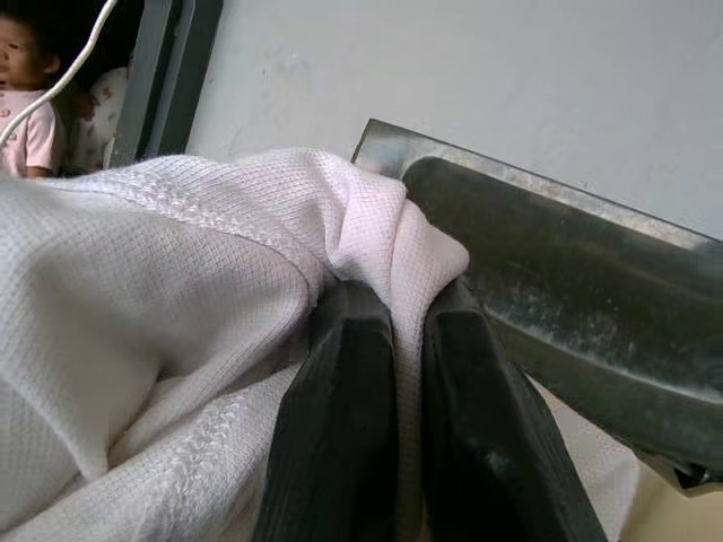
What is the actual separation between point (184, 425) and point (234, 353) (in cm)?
1.4

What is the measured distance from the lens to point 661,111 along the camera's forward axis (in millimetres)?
485

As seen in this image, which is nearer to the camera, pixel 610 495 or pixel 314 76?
pixel 610 495

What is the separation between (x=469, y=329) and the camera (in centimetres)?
6.7

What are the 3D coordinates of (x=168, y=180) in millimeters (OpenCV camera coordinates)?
(-32, -14, 77)

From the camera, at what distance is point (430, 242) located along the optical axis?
0.081 m

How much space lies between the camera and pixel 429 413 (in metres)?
0.066

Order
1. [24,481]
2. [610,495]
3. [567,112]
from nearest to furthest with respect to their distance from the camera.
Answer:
[24,481] → [610,495] → [567,112]

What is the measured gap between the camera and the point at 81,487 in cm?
6.8

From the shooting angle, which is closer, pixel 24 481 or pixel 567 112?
pixel 24 481

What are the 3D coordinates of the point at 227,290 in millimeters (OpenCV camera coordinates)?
(-23, 4, 78)

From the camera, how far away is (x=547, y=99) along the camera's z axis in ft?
1.729

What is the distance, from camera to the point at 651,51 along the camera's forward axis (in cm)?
48.4

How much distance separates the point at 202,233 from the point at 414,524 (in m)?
0.055

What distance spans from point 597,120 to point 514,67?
0.364 feet

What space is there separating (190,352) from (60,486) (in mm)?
26

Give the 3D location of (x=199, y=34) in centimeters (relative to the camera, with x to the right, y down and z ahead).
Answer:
(-23.1, -32.5, 65.1)

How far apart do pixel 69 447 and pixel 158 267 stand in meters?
0.028

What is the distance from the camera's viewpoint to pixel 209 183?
0.262 feet

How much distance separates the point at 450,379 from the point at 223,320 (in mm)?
41

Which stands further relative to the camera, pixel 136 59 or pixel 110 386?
pixel 136 59

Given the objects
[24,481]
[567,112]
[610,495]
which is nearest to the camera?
[24,481]

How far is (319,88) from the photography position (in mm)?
626
